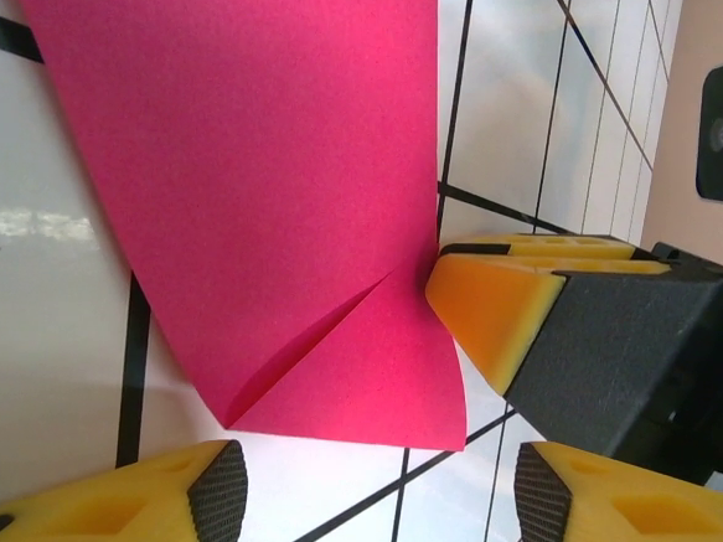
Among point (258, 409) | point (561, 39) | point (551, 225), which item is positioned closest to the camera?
point (258, 409)

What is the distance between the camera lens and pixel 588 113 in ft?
0.956

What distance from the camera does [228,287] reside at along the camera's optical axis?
3.70 inches

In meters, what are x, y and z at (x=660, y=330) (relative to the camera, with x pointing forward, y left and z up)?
(0.115, -0.072, -0.014)

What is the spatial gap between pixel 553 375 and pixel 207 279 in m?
0.087

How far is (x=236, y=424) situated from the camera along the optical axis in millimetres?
101

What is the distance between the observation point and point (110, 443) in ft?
0.267

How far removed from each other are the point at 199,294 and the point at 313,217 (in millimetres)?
32

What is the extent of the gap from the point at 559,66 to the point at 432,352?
0.165 meters

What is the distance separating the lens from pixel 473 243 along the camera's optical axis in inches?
6.20

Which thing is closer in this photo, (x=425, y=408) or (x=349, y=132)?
(x=349, y=132)

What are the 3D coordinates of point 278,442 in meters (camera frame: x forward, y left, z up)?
(0.114, 0.019, -0.040)

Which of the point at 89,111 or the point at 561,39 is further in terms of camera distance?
the point at 561,39

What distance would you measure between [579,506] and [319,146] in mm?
83

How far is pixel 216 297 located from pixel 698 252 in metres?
0.663

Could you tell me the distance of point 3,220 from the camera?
0.215 feet

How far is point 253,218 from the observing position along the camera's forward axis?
9.7 cm

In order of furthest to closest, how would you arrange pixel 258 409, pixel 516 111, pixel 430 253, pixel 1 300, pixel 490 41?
1. pixel 516 111
2. pixel 490 41
3. pixel 430 253
4. pixel 258 409
5. pixel 1 300

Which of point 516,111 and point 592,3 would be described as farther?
point 592,3

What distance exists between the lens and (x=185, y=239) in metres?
0.085

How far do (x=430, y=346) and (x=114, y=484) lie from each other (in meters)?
0.104

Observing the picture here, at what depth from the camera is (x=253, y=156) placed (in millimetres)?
95

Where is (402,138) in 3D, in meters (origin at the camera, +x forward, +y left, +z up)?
(0.132, -0.011, 0.036)
